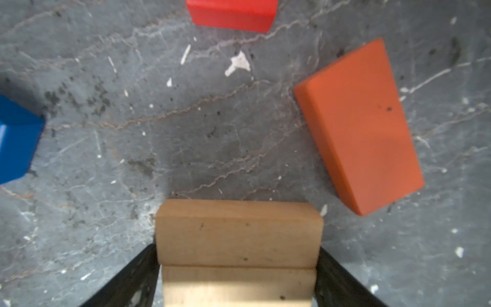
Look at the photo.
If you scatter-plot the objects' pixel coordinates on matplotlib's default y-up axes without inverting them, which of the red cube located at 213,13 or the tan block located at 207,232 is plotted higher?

the tan block

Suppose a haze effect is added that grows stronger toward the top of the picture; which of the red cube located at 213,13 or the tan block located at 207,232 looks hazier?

the red cube

